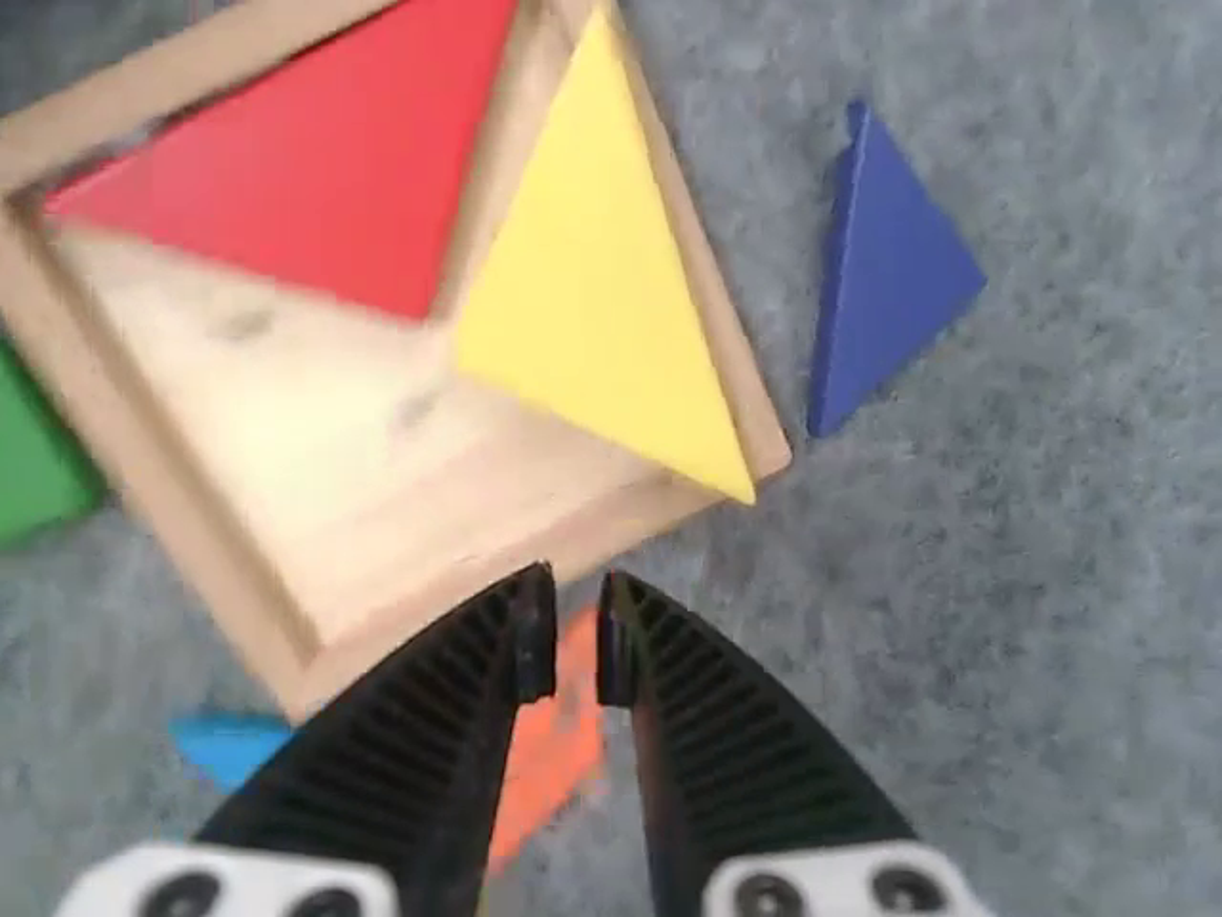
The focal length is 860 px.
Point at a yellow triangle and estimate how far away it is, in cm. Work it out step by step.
Pixel: (621, 319)
Endpoints: (461, 318), (678, 252)
Apparent size = √((678 - 461)² + (318 - 252)²) = 227 px
Real size ≈ 4.1 cm
Distance = focal length × real size / apparent size = 860 × 4.1 / 227 = 15.5 cm
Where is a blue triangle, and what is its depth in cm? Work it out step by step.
Pixel: (902, 276)
Endpoints: (825, 267), (980, 288)
Apparent size = √((980 - 825)² + (288 - 267)²) = 156 px
Real size ≈ 3.4 cm
Distance = focal length × real size / apparent size = 860 × 3.4 / 156 = 18.7 cm
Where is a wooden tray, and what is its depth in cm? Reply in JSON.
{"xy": [337, 488], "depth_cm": 18.0}
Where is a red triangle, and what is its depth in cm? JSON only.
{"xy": [316, 180], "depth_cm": 15.7}
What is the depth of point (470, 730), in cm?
9.6
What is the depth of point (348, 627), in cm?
18.7
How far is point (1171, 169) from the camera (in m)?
0.192
